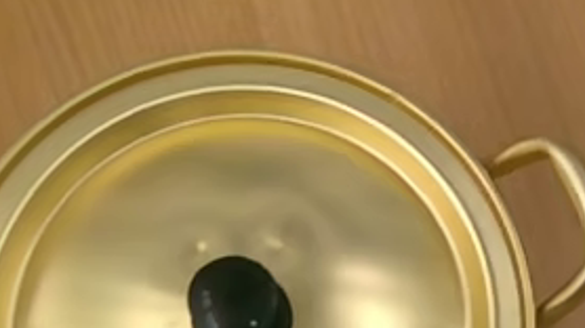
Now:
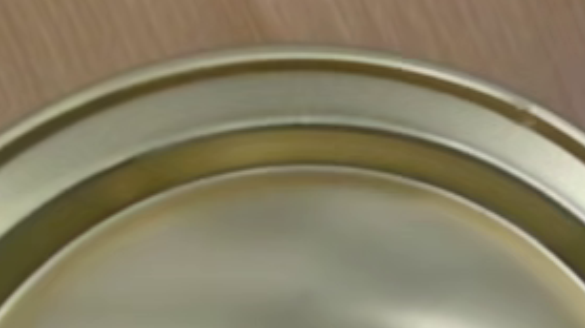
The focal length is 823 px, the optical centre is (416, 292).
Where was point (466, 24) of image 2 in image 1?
[400, 87]
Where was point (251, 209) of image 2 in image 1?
[240, 133]
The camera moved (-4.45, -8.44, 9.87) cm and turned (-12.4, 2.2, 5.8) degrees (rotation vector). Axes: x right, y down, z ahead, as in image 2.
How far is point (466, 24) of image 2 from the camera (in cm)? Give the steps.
In image 1: (400, 87)
Lens distortion: small
Without the rotation = (400, 87) rotated by (12.4, -2.2, -5.8) degrees = (334, -112)
Disparity in y = -112 - 24 = -136 px
Pixels from centre = -112 - 292 = -404 px
Depth = (focal length · move down - pixels from centre · move ahead) / disparity = (823 · (-8.44) - (-404) · 9.87) / (-136) = (-6946.12 - (-3987.48)) / (-136) = -2958.64 / (-136) = 21.8 cm
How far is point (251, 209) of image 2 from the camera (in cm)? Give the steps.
In image 1: (240, 133)
Lens distortion: small
Without the rotation = (240, 133) rotated by (12.4, -2.2, -5.8) degrees = (168, -43)
Disparity in y = -43 - 209 = -252 px
Pixels from centre = -43 - 292 = -335 px
Depth = (focal length · move down - pixels from centre · move ahead) / disparity = (823 · (-8.44) - (-335) · 9.87) / (-252) = (-6946.12 - (-3306.45)) / (-252) = -3639.67 / (-252) = 14.4 cm
